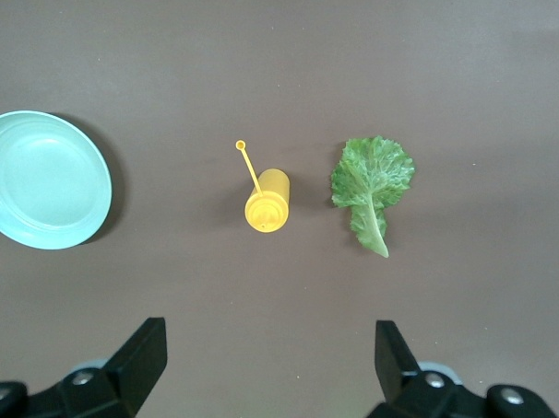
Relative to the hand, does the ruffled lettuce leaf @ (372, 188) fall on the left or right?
right
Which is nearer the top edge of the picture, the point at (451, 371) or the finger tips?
the finger tips
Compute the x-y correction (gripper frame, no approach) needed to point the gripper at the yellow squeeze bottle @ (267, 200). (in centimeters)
left 1.9, up 3.3
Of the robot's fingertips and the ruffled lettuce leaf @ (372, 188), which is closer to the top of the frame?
the ruffled lettuce leaf @ (372, 188)
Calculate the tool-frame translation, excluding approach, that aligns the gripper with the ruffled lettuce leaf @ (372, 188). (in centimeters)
right 12.0, up 3.4
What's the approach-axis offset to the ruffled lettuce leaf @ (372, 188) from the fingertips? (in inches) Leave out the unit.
13.6
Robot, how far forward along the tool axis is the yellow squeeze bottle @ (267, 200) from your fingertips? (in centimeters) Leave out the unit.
21.8
